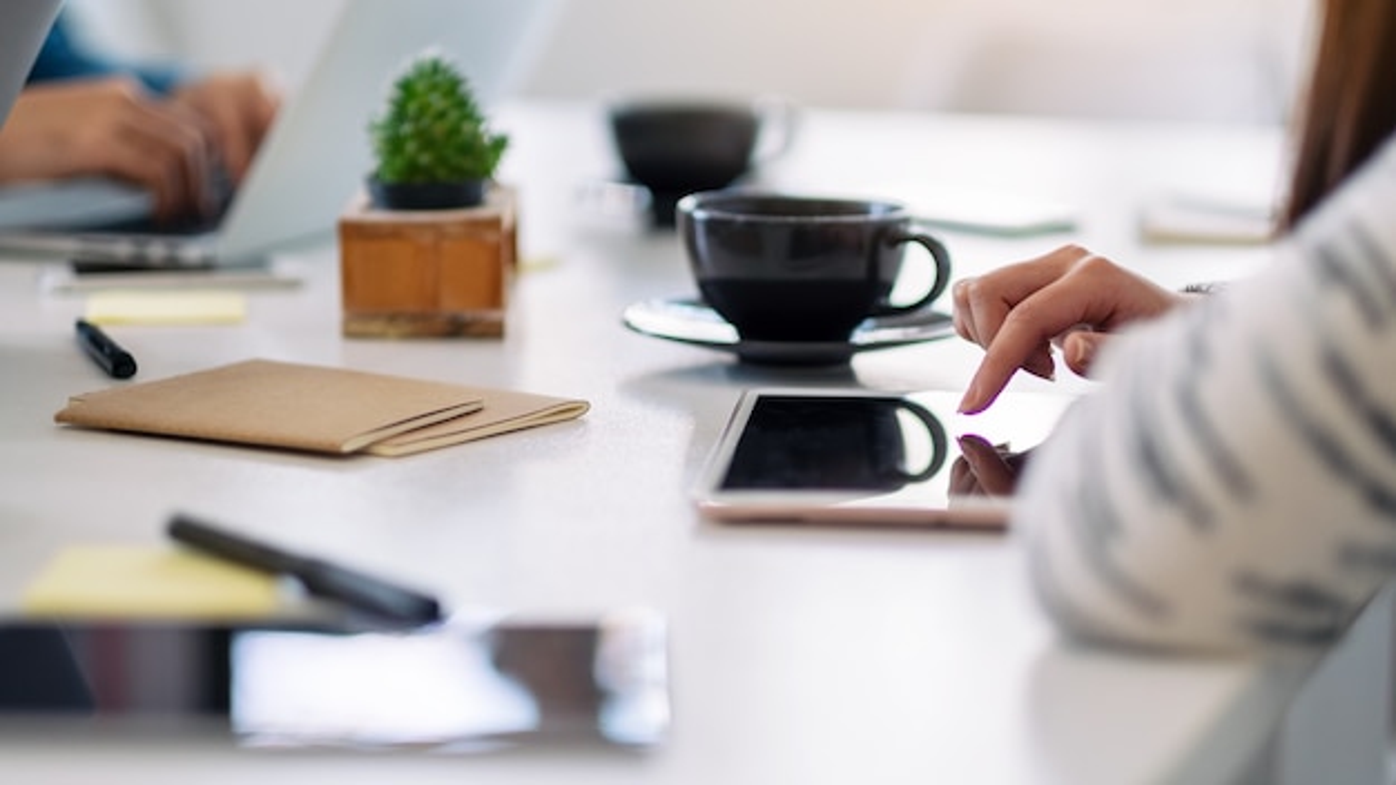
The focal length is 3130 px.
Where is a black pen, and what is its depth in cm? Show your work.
Location: (311, 574)
Edge pixels: (170, 525), (440, 616)
Size in the image = sqrt((440 - 170)**2 + (616 - 525)**2) = 285 px
Real size ~ 9.8 cm
Depth = focal length * real size / size in the image = 3130 * 9.8 / 285 = 107.6 cm
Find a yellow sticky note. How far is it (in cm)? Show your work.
Location: (148, 585)
Edge pixels: (32, 583), (277, 589)
Size in the image = sqrt((277 - 32)**2 + (589 - 583)**2) = 245 px
Real size ~ 8.5 cm
Depth = focal length * real size / size in the image = 3130 * 8.5 / 245 = 108.6 cm
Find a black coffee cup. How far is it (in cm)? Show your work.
Location: (801, 262)
Edge pixels: (685, 248), (948, 275)
Size in the image = sqrt((948 - 685)**2 + (275 - 248)**2) = 264 px
Real size ~ 12.6 cm
Depth = focal length * real size / size in the image = 3130 * 12.6 / 264 = 149.4 cm
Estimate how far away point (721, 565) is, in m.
1.141
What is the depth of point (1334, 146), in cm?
137.6
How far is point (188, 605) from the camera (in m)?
1.066
